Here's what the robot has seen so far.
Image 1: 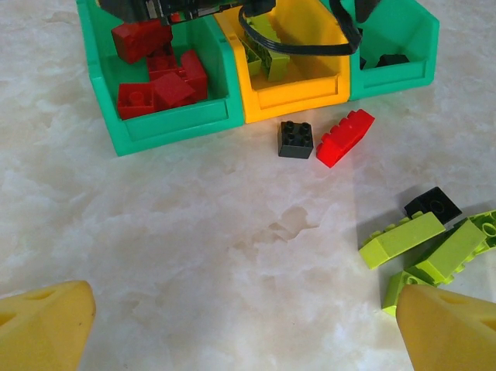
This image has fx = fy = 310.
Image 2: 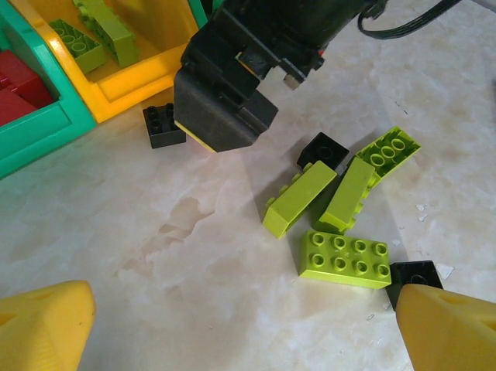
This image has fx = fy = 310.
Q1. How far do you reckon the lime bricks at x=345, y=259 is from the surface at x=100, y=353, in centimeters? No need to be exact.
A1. My estimate is 18cm.

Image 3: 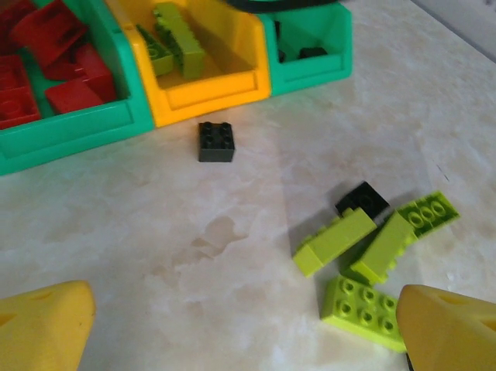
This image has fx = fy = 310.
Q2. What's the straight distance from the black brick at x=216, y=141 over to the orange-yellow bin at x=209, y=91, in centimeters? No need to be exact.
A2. Estimated: 5cm.

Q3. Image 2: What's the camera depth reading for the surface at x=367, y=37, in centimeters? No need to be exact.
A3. About 40cm.

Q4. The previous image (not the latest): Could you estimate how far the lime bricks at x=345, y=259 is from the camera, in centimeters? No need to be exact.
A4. Around 22cm.

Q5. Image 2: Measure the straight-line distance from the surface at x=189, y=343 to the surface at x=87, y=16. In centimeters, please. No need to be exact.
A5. I'd say 34cm.

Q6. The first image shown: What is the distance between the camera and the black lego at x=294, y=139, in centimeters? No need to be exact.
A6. Looks like 30cm.

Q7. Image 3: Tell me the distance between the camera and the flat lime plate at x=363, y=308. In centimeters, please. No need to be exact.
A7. Depth: 22cm.

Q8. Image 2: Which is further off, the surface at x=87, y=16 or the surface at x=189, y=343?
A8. It would be the surface at x=87, y=16.

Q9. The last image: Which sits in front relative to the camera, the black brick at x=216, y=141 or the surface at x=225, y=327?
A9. the surface at x=225, y=327

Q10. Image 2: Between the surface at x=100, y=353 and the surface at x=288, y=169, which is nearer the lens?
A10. The surface at x=100, y=353 is nearer the lens.

